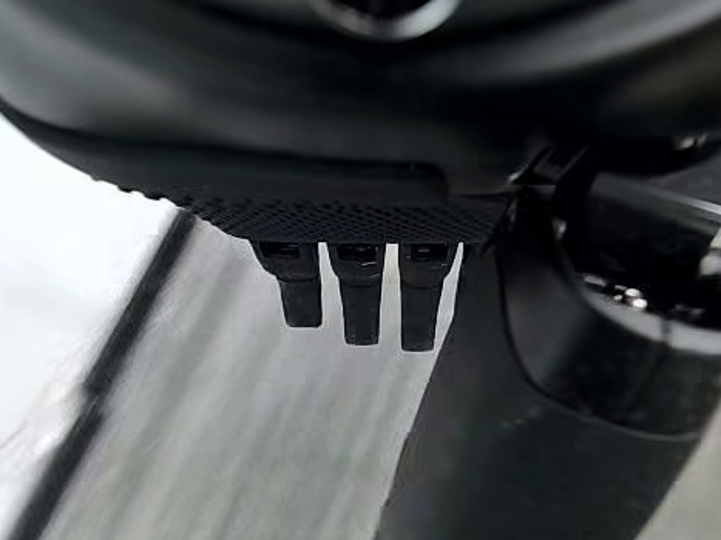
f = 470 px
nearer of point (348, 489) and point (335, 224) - Point (335, 224).
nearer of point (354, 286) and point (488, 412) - Point (488, 412).
